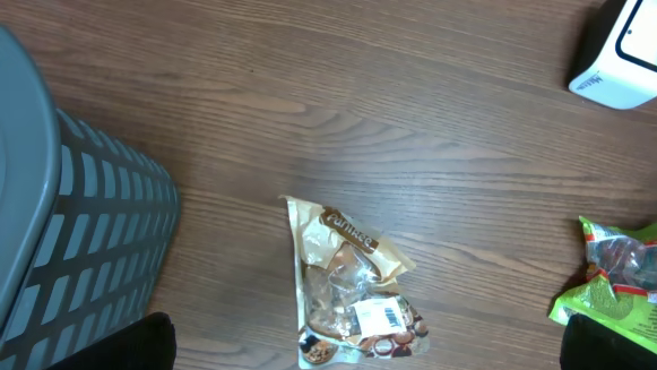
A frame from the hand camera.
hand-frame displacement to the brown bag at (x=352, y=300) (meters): 0.012 to the left / 0.191 down / 0.236 forward
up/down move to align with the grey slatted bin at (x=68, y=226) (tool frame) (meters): 0.025 down
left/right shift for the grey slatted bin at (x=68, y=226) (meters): 0.159 to the left
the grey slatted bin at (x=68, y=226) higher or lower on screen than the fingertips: higher
